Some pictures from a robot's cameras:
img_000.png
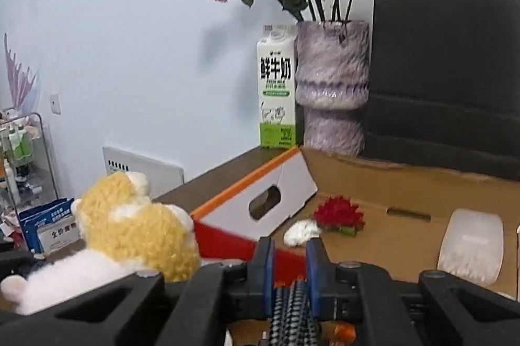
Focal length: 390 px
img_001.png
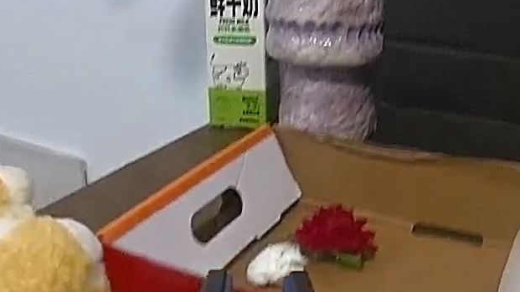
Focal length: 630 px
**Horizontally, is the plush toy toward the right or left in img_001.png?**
left

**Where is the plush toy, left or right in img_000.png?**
left

